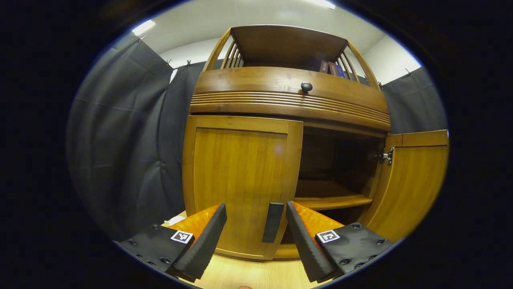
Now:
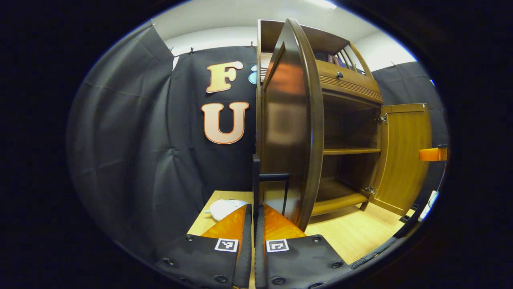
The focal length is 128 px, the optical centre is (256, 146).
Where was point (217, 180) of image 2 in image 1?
hidden
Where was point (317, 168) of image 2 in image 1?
moved
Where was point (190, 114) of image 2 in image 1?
[180, 129]
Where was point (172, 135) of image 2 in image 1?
[161, 147]
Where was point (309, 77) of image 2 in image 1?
moved
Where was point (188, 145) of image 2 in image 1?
[174, 159]
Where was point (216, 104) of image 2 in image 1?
hidden
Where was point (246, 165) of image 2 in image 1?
hidden
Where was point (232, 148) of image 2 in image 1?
hidden
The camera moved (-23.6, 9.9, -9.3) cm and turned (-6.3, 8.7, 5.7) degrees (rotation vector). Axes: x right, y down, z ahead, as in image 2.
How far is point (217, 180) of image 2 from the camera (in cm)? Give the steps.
Same point in image 1: hidden, so can't triangulate
Depth by eye ≈ 87.0 cm
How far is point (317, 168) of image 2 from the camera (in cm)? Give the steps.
Same point in image 1: it moved, so can't triangulate
Depth by eye ≈ 10.9 cm
